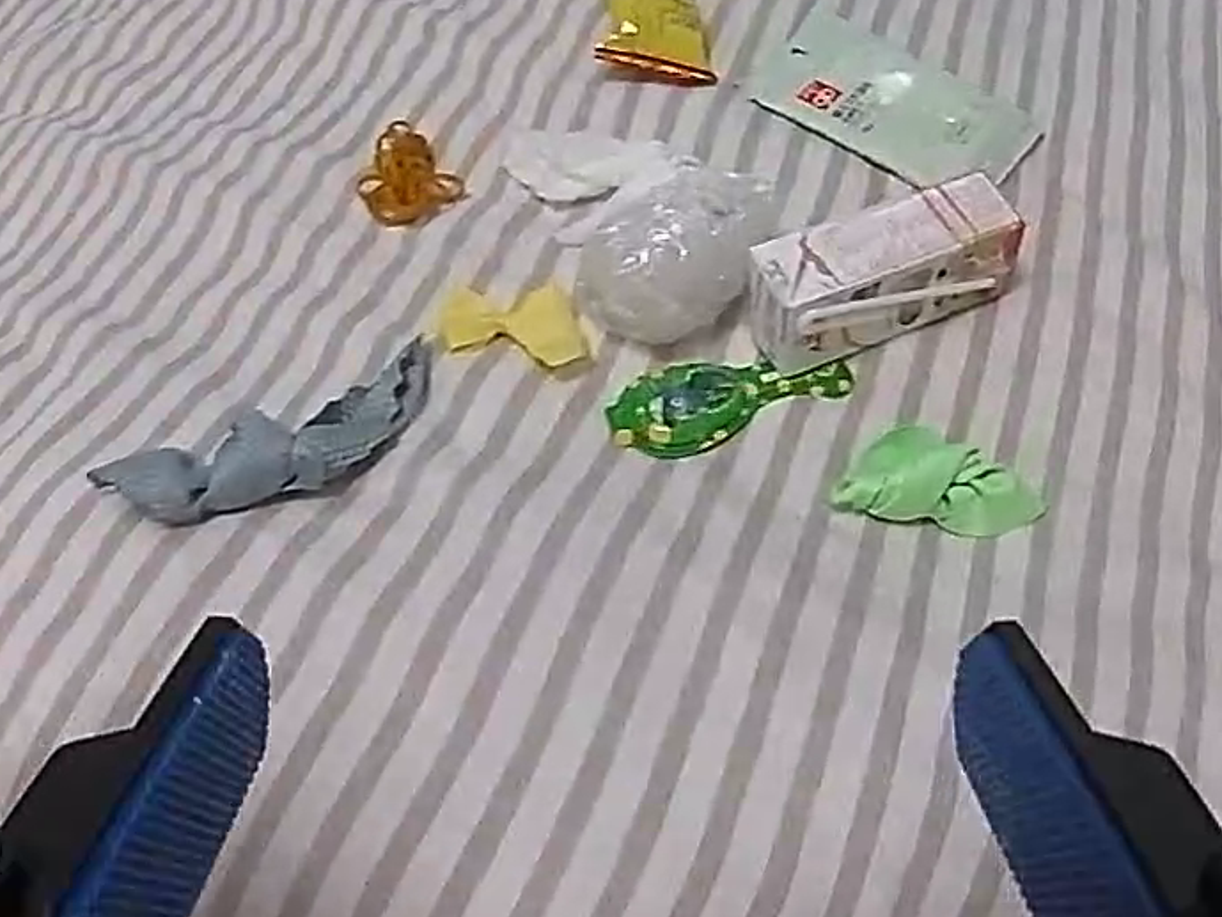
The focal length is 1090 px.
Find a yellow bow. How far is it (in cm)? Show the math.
Position in the image: (469, 323)
Opposite edges: (435, 333), (580, 324)
Size in pixels = sqrt((580 - 435)^2 + (333 - 324)^2) = 145 px
True size ≈ 6.4 cm
Depth = focal length * true size / size in pixels = 1090 * 6.4 / 145 = 48.1 cm
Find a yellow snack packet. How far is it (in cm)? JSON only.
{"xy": [657, 34], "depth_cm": 56.2}
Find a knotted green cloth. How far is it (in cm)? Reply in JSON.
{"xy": [912, 474], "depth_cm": 40.9}
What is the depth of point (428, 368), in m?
0.466
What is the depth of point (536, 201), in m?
0.531
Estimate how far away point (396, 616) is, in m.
0.373
